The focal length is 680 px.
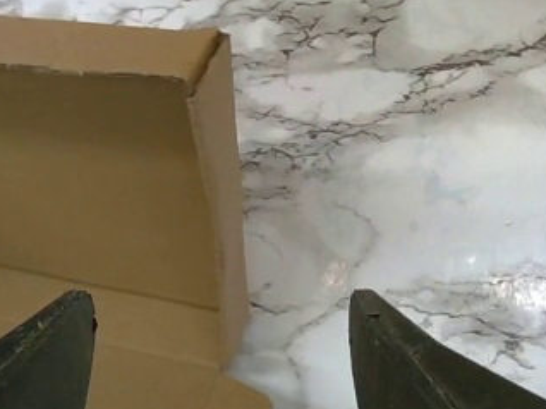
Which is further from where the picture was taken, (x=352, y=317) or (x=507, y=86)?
(x=507, y=86)

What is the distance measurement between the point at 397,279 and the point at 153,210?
0.107m

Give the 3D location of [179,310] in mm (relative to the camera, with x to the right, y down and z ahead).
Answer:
(-40, 45, 285)

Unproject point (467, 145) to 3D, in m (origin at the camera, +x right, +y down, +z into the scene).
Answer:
(0.083, -0.025, 0.293)

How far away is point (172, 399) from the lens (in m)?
0.255

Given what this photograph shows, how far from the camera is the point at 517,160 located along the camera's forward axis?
0.287 metres

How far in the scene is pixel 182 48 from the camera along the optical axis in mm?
184

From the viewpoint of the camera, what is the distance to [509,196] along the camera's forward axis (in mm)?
285

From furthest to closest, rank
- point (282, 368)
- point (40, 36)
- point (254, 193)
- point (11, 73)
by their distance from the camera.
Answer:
point (254, 193)
point (282, 368)
point (11, 73)
point (40, 36)

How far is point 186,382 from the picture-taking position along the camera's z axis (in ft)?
0.853

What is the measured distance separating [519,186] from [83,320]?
20.7 cm

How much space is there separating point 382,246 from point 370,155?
41 millimetres

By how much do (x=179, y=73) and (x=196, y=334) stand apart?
0.132 m

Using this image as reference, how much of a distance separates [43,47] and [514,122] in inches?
7.72

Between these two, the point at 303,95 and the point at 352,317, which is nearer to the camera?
the point at 352,317

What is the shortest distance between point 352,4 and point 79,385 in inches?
9.46

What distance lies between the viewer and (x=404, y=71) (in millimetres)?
307

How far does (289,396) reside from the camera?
0.286 meters

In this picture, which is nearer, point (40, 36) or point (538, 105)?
point (40, 36)

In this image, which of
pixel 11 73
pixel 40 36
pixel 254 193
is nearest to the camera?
pixel 40 36

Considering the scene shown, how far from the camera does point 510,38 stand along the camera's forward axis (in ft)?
0.983

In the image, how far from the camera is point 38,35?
0.634ft

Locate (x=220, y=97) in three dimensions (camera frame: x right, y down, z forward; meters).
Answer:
(-0.015, -0.031, 0.196)
